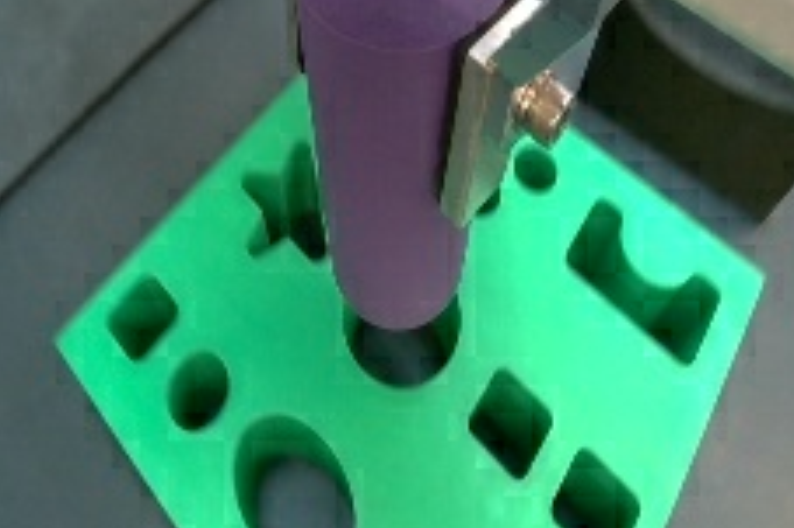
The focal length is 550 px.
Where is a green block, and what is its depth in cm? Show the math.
Position in the image: (529, 487)
Opposite edges: (117, 273), (674, 499)
Span in the image = √((674 - 117)² + (499 - 273)²) = 601 px
Physical span ≈ 24.8 cm
Depth = focal length × physical span / span in the image = 550 × 24.8 / 601 = 22.7 cm
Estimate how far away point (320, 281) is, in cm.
25.3
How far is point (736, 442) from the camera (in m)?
0.26
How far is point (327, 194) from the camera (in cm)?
15.4
